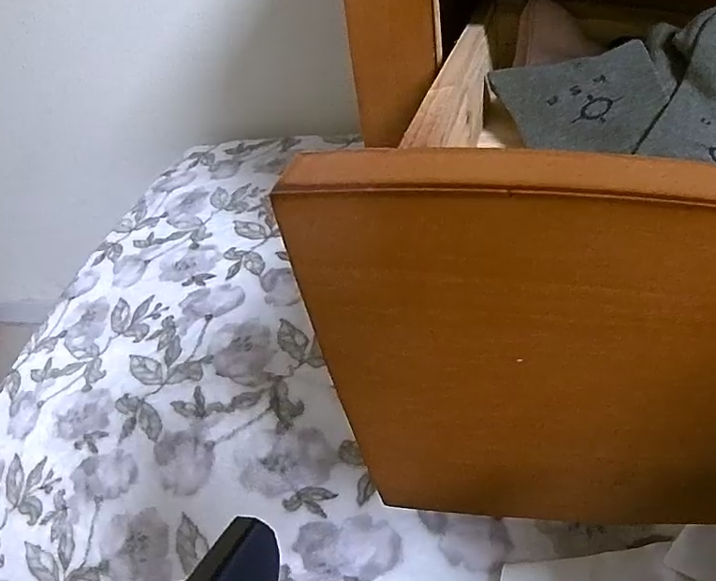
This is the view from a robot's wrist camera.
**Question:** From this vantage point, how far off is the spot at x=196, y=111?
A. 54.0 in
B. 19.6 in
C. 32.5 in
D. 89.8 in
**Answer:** C

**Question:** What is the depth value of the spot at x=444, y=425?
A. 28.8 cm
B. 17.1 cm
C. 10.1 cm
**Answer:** B

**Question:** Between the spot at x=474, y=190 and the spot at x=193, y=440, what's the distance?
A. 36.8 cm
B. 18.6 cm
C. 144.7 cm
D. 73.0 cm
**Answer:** A

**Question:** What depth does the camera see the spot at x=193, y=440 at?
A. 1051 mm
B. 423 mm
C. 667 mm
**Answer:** B

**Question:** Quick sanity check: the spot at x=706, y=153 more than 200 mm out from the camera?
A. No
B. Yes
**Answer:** B

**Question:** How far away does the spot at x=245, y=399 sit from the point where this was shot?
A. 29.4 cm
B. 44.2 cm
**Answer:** B

